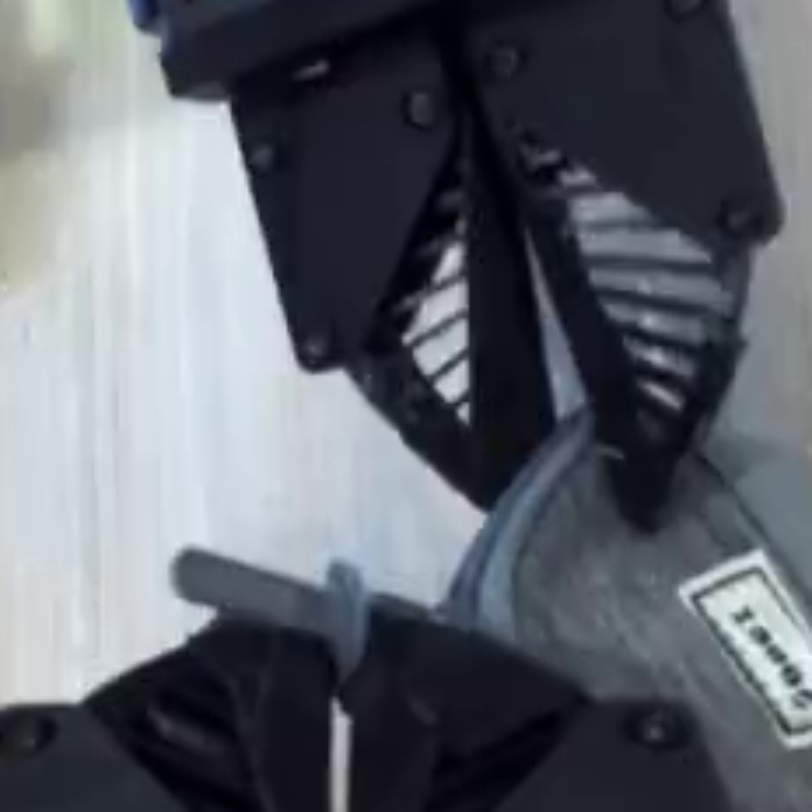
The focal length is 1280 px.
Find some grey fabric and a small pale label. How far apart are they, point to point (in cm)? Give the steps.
Grey fabric: at (568, 586), depth: about 23.5 cm
Small pale label: at (740, 596), depth: about 23.8 cm
Gap across the image: about 3.3 cm
Depth gap = 23.8 - 23.5 = 0.3 cm
Total distance = sqrt(gap across the image^2 + depth gap^2) = sqrt(3.3^2 + 0.3^2) = 3.3 cm
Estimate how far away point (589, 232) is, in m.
0.216
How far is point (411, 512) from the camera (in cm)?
33.0
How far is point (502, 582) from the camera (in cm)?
22.9
